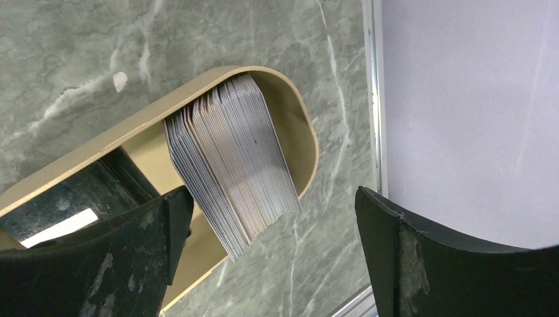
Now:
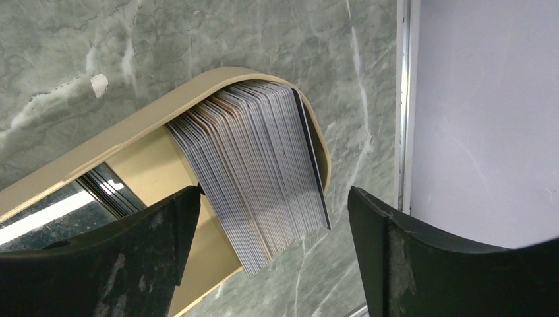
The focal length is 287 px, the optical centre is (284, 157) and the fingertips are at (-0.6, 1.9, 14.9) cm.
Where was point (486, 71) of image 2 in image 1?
[440, 72]
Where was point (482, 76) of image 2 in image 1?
[438, 76]
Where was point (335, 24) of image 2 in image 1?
[313, 32]
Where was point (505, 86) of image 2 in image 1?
[457, 84]
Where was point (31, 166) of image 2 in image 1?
[58, 153]
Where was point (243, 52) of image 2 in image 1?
[239, 55]
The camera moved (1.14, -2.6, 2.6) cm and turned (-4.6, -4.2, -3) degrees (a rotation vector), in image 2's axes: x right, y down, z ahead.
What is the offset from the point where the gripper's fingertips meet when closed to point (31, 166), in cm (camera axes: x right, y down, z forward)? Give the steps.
In image 1: (58, 153)
Lens distortion: small
Corrected for the turn = (58, 153) rotated by (4.6, 4.2, 3) degrees = (90, 120)
Parallax in x = 90 - 31 = 59 px
Pixels from centre = 90 - 284 = -194 px
Depth = (focal length * move right - pixels from centre * move ahead) / parallax = (287 * 1.14 - (-194) * 2.6) / 59 = (327.18 - (-504.4)) / 59 = 831.58 / 59 = 14.1 cm
Right of the camera ≈ -12.6 cm
Down from the camera ≈ 0.5 cm
Offset = (right, down, depth) - fingertips = (-12.6, 0.5, 14.1) - (-0.6, 1.9, 14.9) = (-12.0, -1.4, -0.8) cm
Between the fingers? no
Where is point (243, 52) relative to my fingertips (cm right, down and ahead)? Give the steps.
In image 1: (239, 55)
Lens distortion: small
Corrected for the turn = (239, 55) rotated by (4.6, 4.2, 3) degrees = (265, 27)
Parallax in y = 27 - 52 = -25 px
Pixels from centre = 27 - 157 = -130 px
Depth = (focal length * move down - pixels from centre * move ahead) / parallax = (287 * (-2.6) - (-130) * 2.6) / (-25) = (-746.2 - (-338)) / (-25) = -408.2 / (-25) = 16.3 cm
Right of the camera = (x - centre x) * depth / focal length = (243 - 284) * 16.3 / 287 = -2.3 cm
Down from the camera = (y - centre y) * depth / focal length = (52 - 157) * 16.3 / 287 = -6.0 cm
Offset = (right, down, depth) - fingertips = (-2.3, -6.0, 16.3) - (-0.6, 1.9, 14.9) = (-1.7, -7.9, 1.4) cm
Between the fingers? no
